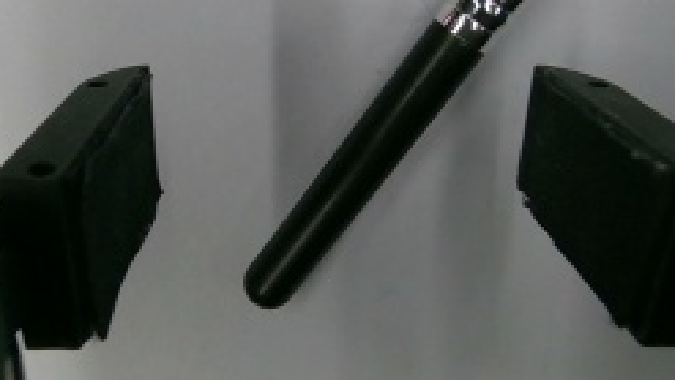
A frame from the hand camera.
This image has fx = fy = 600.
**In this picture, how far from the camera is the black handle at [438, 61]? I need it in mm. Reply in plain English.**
From the viewpoint of this photo, the black handle at [438, 61] is 113 mm away.

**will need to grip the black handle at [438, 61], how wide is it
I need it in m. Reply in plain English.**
The black handle at [438, 61] is roughly 0.011 m across.

